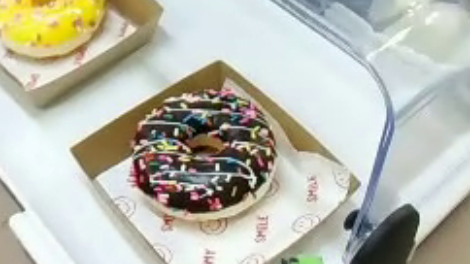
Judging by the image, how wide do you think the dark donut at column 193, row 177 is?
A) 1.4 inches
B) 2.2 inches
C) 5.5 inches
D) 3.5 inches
D)
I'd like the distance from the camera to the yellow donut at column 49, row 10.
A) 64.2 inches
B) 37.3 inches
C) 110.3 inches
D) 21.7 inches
D)
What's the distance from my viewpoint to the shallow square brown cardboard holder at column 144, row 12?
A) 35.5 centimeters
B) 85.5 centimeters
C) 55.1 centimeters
C)
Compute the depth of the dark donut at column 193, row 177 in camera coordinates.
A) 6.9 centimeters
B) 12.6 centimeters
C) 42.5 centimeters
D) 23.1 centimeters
C)
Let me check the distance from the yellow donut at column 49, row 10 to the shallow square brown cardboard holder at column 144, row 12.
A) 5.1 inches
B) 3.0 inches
B)
